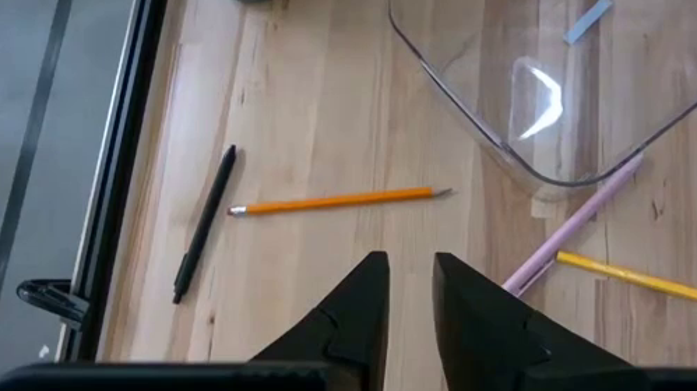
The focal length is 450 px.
Want to know: the black pen located at column 203, row 221 or the pink stick located at column 569, row 226, nearer the gripper tips? Format: JSON
Answer: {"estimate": "pink stick"}
how to center the jaws on the yellow pencil located at column 687, row 289? left or right, up or down, how much
In meters, please. Round it. Format: JSON Count right and down as positive.
Answer: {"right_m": 0.19, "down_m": 0.10}
Within 0.034 metres, is the end effector aimed at the orange pencil located at column 338, row 200? Format: JSON
Answer: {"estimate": false}
How far ahead of the fingertips is the yellow pencil located at column 687, row 289, measured along the gripper's pointing direction? In meters, please. Round it. Format: JSON
Answer: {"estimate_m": 0.16}
